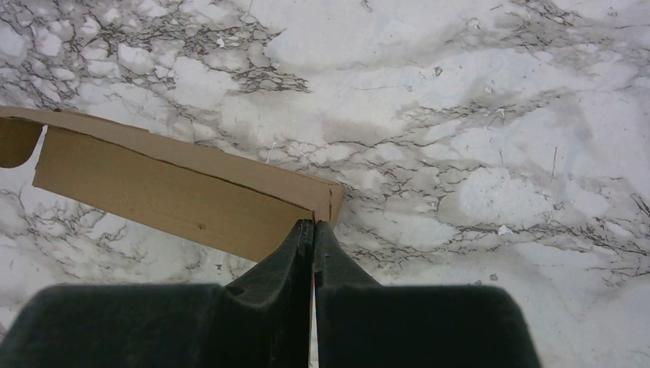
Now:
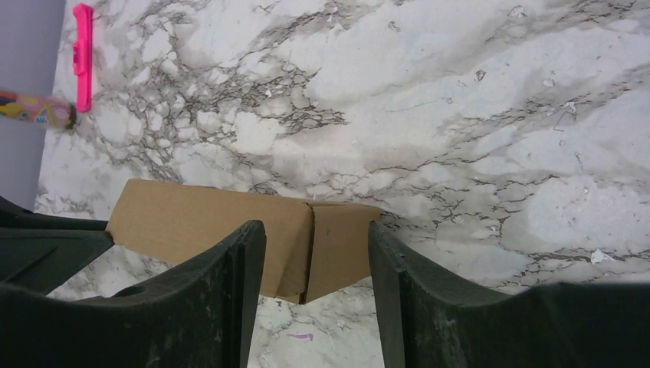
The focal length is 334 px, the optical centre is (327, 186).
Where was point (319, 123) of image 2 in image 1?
[279, 86]
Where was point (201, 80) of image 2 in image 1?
[127, 7]
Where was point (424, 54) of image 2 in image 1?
[392, 40]
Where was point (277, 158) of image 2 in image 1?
[227, 116]
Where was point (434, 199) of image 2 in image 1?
[387, 175]
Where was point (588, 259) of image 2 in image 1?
[496, 232]
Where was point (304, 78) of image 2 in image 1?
[266, 35]
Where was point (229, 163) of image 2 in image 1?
[163, 113]
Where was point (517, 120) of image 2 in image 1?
[461, 116]
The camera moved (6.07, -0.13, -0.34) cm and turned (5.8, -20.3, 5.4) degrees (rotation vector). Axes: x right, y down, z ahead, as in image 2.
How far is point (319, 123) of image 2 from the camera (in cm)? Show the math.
Match in image 1: (279, 86)
Lens distortion: small
Corrected for the turn = (279, 86) rotated by (-5.8, 20.3, -5.4) degrees = (391, 121)
Shift in x = 391 - 319 = 72 px
Pixels from centre = 391 - 327 = 64 px
Depth = (focal length × move right - pixels from centre × move ahead) / shift = (334 × 6.07 - 64 × (-0.34)) / 72 = (2027.38 - (-21.76)) / 72 = 2049.14 / 72 = 28.5 cm
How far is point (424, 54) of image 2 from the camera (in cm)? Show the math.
Match in image 1: (392, 40)
Lens distortion: small
Corrected for the turn = (392, 40) rotated by (-5.8, 20.3, -5.4) degrees = (509, 50)
Shift in x = 509 - 424 = 85 px
Pixels from centre = 509 - 327 = 182 px
Depth = (focal length × move right - pixels from centre × move ahead) / shift = (334 × 6.07 - 182 × (-0.34)) / 85 = (2027.38 - (-61.88)) / 85 = 2089.26 / 85 = 24.6 cm
